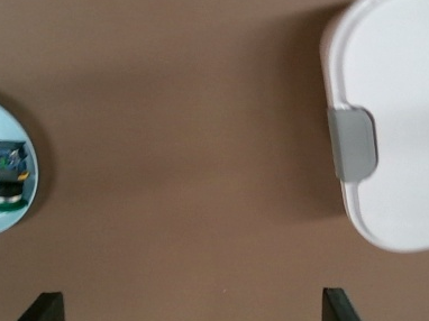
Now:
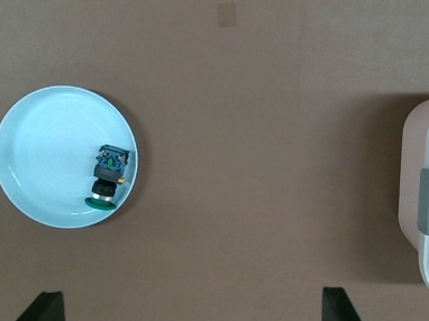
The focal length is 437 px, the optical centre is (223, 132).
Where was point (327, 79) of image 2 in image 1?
[222, 11]
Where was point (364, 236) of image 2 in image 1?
[303, 174]
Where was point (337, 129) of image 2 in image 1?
[247, 66]
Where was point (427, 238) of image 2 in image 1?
[347, 185]
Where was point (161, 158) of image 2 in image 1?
[61, 141]
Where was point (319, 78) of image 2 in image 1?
[213, 11]
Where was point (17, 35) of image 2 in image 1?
out of view
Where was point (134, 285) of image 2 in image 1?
[76, 273]
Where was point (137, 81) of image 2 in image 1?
[7, 62]
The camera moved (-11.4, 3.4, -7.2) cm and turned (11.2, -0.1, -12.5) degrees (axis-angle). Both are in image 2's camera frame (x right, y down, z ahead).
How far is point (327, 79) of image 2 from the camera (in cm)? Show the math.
Same point in image 1: (222, 11)
Lens distortion: small
With the camera's turn undone = (222, 11) rotated by (-11.2, 0.1, 12.5) degrees = (239, 101)
Shift in x = 239 - 327 = -88 px
Pixels from centre = 239 - 223 = 16 px
Depth = (focal length * move right - pixels from centre * move ahead) / shift = (437 * (-11.4) - 16 * (-7.2)) / (-88) = (-4981.8 - (-115.2)) / (-88) = -4866.6 / (-88) = 55.3 cm
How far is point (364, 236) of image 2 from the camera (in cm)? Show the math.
Same point in image 1: (303, 174)
Lens distortion: small
With the camera's turn undone = (303, 174) rotated by (-11.2, 0.1, 12.5) degrees = (286, 280)
Shift in x = 286 - 364 = -78 px
Pixels from centre = 286 - 223 = 63 px
Depth = (focal length * move right - pixels from centre * move ahead) / shift = (437 * (-11.4) - 63 * (-7.2)) / (-78) = (-4981.8 - (-453.6)) / (-78) = -4528.2 / (-78) = 58.1 cm
